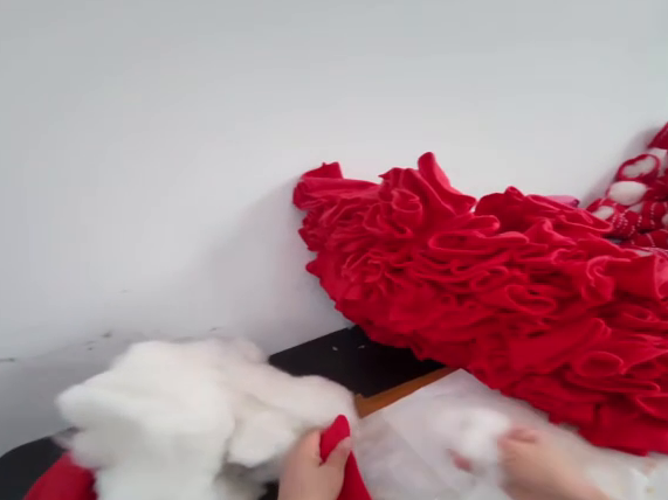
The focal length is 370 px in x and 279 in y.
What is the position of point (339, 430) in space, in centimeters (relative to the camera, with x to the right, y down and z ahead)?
(0.4, 25.9, 35.8)

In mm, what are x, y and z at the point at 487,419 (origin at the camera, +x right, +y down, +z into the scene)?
(133, 194, 279)

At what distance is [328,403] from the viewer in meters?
0.396

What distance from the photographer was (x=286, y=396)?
38.5cm

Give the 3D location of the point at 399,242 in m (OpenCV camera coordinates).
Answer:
(0.071, -0.009, 0.407)

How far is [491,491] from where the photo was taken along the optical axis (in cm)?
28.5

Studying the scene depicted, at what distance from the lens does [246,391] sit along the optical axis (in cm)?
37.7

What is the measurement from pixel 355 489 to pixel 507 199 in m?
0.434

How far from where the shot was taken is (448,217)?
1.255 feet

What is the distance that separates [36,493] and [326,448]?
0.341 m

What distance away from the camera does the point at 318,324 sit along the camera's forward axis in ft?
2.174

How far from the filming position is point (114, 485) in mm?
290

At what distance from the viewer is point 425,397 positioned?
44.0 cm

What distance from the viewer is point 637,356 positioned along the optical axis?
30.7 centimetres

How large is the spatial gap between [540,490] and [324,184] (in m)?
0.536

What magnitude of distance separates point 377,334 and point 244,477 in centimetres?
33.1
